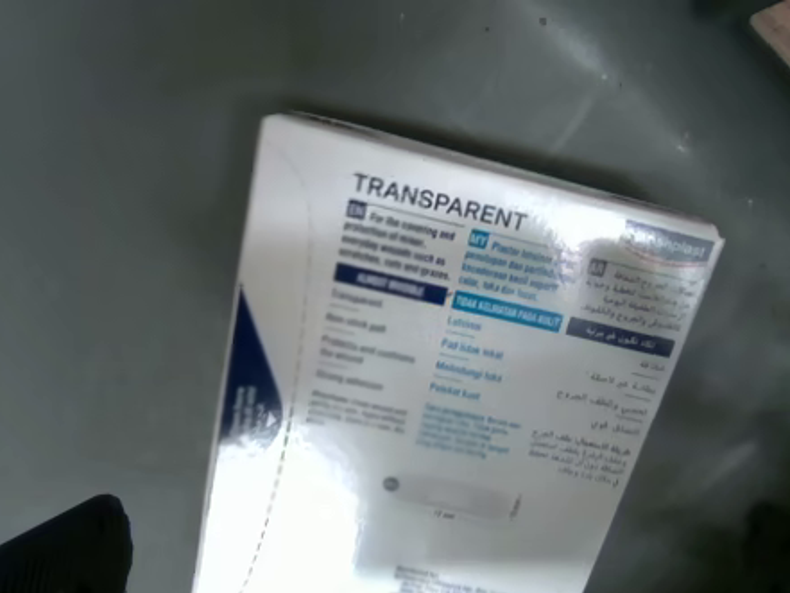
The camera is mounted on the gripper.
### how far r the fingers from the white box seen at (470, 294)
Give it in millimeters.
roughly 42 millimeters

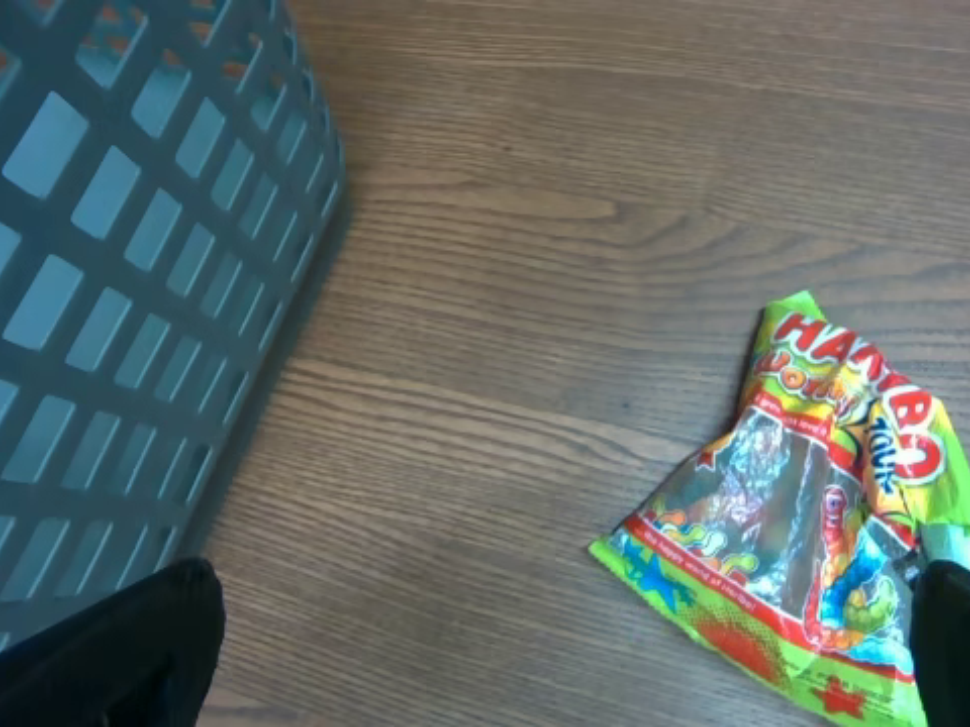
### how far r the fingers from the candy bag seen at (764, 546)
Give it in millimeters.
roughly 195 millimeters

